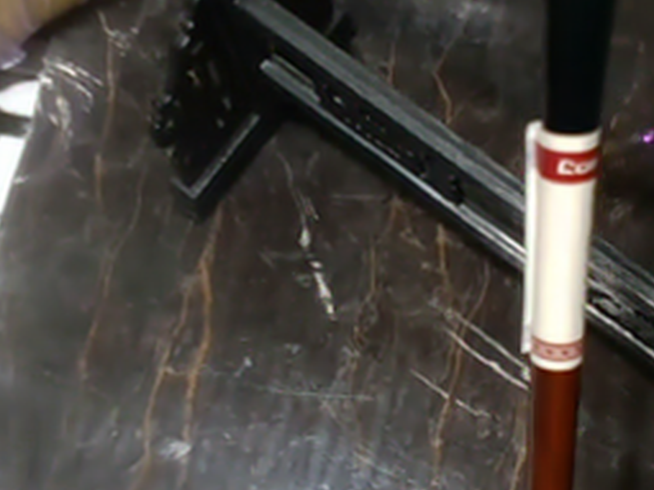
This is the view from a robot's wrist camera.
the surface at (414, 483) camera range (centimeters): 44.3
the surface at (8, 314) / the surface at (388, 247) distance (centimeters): 15.8
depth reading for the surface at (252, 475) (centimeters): 44.9
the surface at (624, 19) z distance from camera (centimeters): 48.6
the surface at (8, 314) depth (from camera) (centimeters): 47.7
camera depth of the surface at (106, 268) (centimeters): 47.8
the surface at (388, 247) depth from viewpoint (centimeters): 46.9
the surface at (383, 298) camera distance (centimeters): 46.4
